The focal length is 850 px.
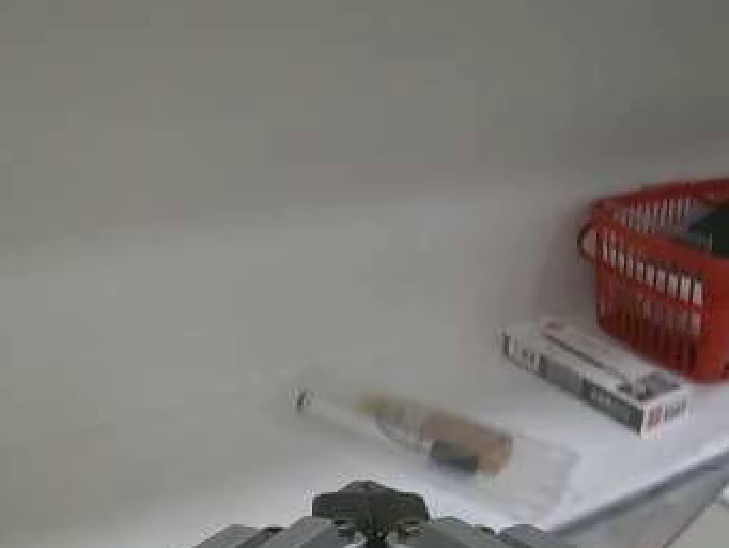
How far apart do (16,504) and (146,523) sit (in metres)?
0.09

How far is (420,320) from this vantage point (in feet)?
2.38

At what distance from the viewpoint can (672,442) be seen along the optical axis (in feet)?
2.03

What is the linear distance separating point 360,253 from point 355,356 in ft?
0.30

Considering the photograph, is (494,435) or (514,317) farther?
(514,317)

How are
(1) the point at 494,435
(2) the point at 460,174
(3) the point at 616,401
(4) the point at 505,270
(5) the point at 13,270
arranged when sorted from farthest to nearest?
(4) the point at 505,270
(2) the point at 460,174
(3) the point at 616,401
(1) the point at 494,435
(5) the point at 13,270

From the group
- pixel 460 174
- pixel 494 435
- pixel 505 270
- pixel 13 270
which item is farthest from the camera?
pixel 505 270

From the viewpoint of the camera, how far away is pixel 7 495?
52.7cm

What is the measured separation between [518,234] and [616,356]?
0.14 metres

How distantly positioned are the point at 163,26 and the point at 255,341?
24.1cm

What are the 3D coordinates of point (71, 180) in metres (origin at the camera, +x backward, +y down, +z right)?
(-0.530, -0.059, -0.186)

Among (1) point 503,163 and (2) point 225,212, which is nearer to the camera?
(2) point 225,212

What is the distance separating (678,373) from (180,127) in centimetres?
45.1

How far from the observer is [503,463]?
0.57 meters

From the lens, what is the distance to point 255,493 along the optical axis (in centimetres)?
54.5

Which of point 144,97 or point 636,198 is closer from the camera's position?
point 144,97

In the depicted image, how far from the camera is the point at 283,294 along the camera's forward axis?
2.112 feet

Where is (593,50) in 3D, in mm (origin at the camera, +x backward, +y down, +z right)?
(-720, -186, 190)

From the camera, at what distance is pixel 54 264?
1.780 feet

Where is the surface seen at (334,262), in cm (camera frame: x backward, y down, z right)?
(-65.8, -0.9, -2.4)

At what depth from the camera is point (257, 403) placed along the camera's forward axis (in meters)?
0.64

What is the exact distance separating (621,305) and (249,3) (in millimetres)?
413

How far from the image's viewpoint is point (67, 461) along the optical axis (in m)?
0.56
